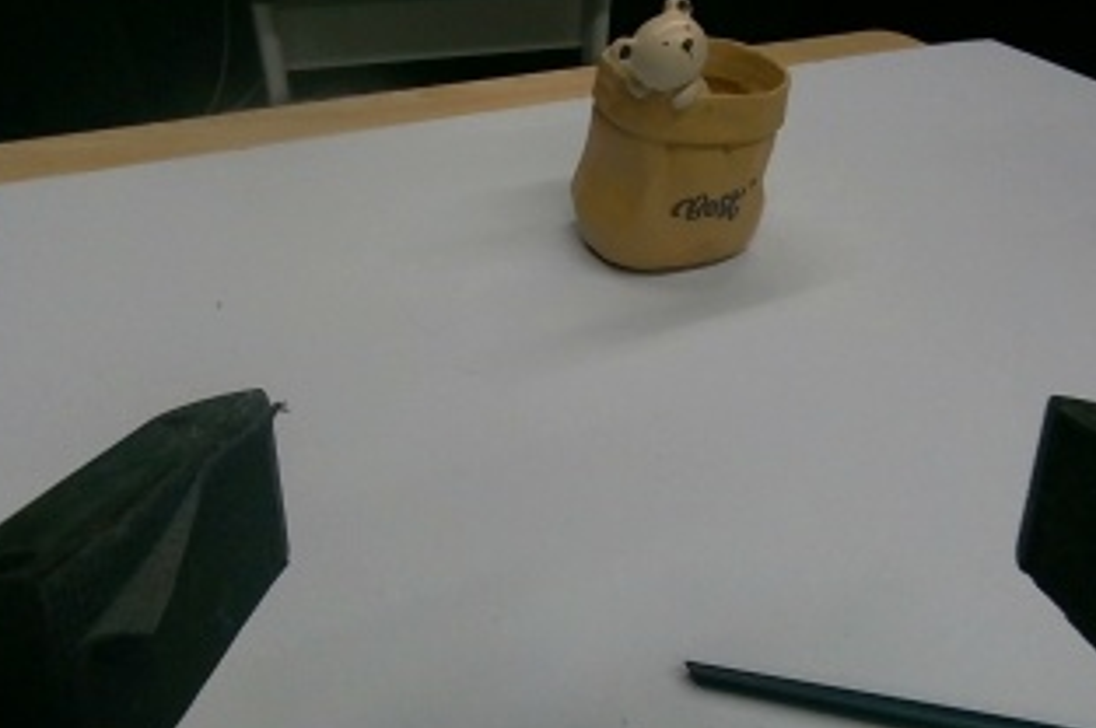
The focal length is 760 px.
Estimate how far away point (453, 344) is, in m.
0.28
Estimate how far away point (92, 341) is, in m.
0.27
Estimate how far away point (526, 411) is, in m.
0.26
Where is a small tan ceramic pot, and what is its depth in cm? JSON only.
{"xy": [667, 180], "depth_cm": 29.8}
